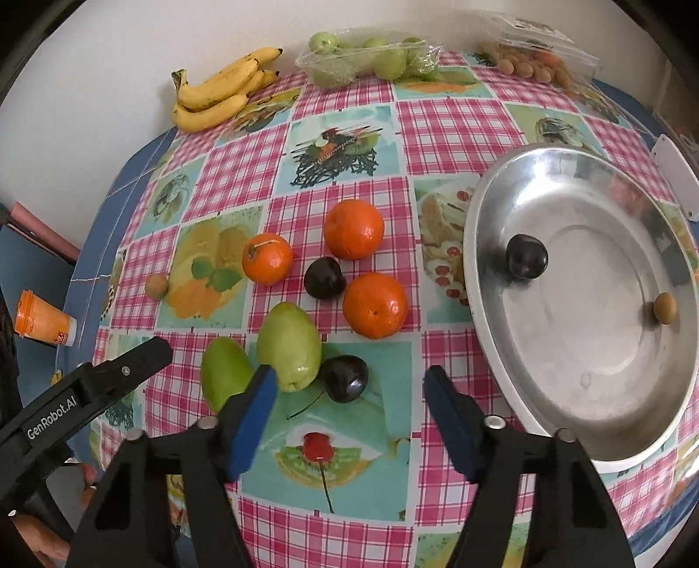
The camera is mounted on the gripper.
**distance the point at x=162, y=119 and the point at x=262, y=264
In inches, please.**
Roughly 22.6 in

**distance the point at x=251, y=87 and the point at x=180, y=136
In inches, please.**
Roughly 7.2 in

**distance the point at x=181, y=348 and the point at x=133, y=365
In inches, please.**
Roughly 4.1 in

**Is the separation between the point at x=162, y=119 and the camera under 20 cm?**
No

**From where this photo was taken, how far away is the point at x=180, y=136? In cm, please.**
Roughly 37.0 cm

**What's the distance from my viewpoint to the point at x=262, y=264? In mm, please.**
Roughly 168 mm

